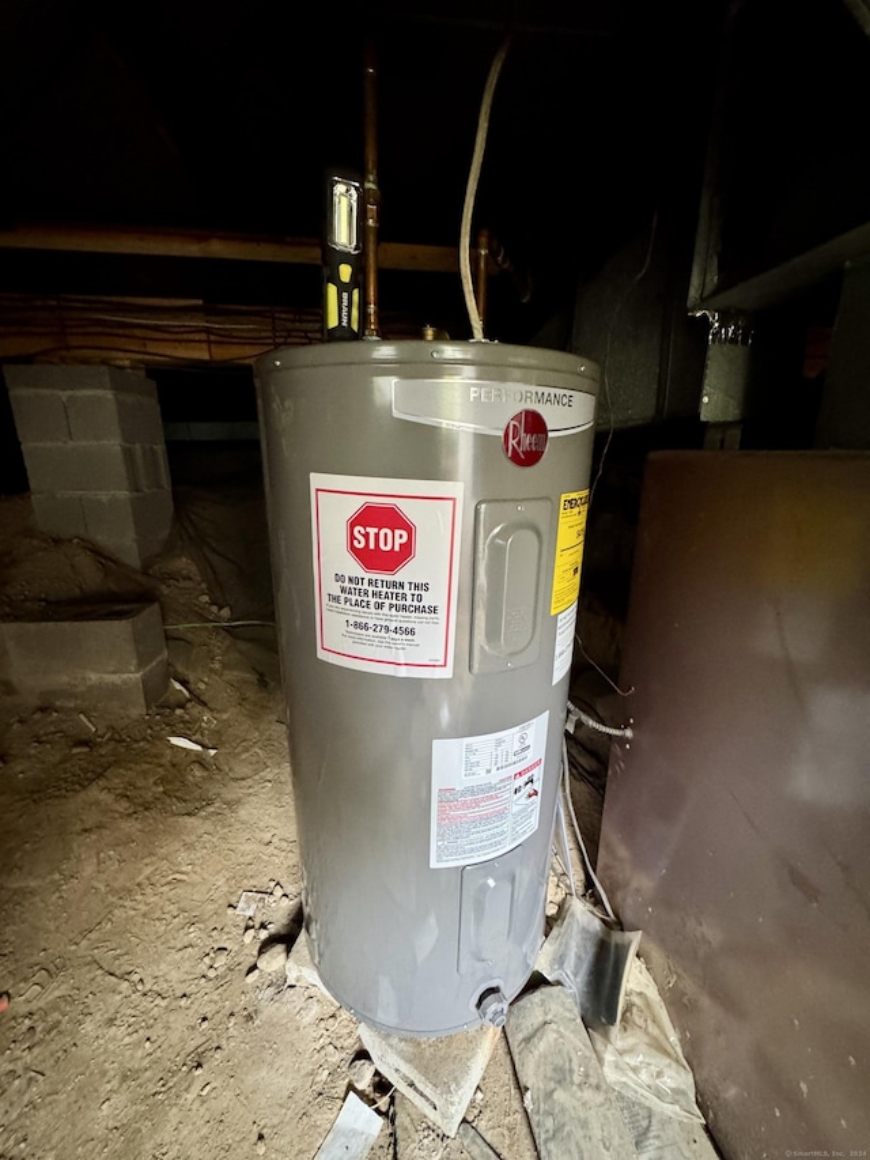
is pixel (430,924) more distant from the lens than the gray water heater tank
yes
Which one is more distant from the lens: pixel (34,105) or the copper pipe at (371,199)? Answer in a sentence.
Comparing how far pixel (34,105) and the copper pipe at (371,199) are from the camera, the farther is pixel (34,105).
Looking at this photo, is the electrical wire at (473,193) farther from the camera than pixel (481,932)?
no
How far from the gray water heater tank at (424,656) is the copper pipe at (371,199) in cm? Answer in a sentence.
distance from the copper pipe at (371,199) to the gray water heater tank at (424,656) is roughly 73.9 cm
